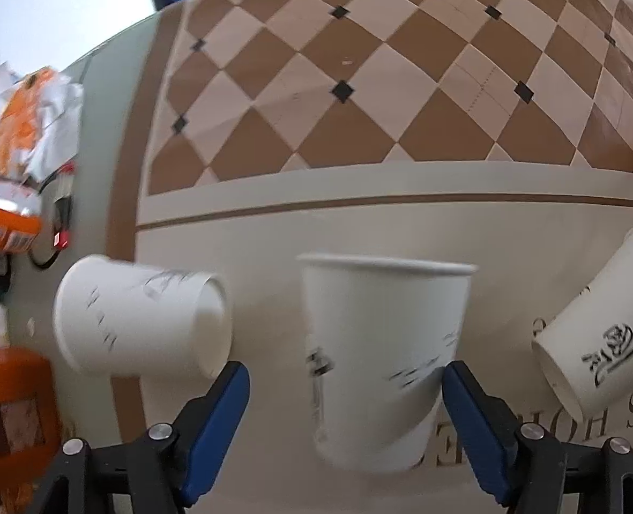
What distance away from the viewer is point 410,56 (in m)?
0.187

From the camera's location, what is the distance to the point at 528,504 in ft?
0.136

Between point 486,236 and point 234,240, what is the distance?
5.74 inches

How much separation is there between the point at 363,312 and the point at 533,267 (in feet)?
0.383

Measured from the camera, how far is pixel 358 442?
0.113 meters

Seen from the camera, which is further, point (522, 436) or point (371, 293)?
point (371, 293)

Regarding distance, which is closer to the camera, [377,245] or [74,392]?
[377,245]

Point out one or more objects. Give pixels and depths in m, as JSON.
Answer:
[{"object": "white paper cup", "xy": [379, 364], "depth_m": 0.107}, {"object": "table", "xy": [342, 47], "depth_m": 0.198}]

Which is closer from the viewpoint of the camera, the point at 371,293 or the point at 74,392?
the point at 371,293

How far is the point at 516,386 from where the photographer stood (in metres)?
0.148

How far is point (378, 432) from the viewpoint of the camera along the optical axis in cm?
11.1

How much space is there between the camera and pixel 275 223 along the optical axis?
0.191 m

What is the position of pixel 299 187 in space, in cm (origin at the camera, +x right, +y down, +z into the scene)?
(-1.0, -4.0, 19.0)

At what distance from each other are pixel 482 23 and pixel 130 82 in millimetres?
305

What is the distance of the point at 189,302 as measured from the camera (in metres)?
0.144

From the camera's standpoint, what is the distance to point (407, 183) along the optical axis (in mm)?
177

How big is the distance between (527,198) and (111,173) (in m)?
0.303

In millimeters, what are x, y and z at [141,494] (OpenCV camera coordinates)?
(-39, 49, 49)
